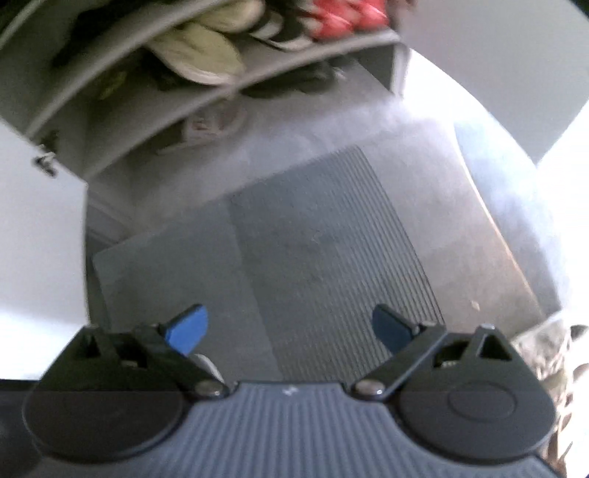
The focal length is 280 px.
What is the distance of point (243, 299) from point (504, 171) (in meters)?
0.598

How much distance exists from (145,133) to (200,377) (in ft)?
1.542

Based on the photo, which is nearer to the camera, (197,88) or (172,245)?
(197,88)

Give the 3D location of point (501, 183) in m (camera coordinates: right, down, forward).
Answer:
(0.434, -0.138, 0.446)

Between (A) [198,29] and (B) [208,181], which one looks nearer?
(A) [198,29]

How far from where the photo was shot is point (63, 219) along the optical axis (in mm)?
353

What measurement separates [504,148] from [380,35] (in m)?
0.375

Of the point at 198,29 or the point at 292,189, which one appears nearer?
the point at 198,29

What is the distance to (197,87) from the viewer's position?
39.7 centimetres

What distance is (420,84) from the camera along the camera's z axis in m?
0.546

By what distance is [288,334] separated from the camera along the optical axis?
16.72 inches

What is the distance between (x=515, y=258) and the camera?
396 mm

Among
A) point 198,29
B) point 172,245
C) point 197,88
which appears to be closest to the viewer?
point 198,29

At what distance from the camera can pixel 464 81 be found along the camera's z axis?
1.121ft

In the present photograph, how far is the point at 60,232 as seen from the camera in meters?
0.340

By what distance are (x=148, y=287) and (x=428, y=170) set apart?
0.594 meters

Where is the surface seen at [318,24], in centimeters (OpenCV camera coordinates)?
(4.1, -37.9, 34.7)

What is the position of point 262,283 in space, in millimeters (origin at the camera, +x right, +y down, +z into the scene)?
(-54, 57, 454)

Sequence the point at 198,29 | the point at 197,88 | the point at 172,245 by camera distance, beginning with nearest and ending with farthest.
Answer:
the point at 198,29
the point at 197,88
the point at 172,245

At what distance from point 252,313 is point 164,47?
1.516 feet

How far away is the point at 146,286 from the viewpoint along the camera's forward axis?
0.481m

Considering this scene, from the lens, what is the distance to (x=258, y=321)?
17.17 inches

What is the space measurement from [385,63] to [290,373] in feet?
2.194
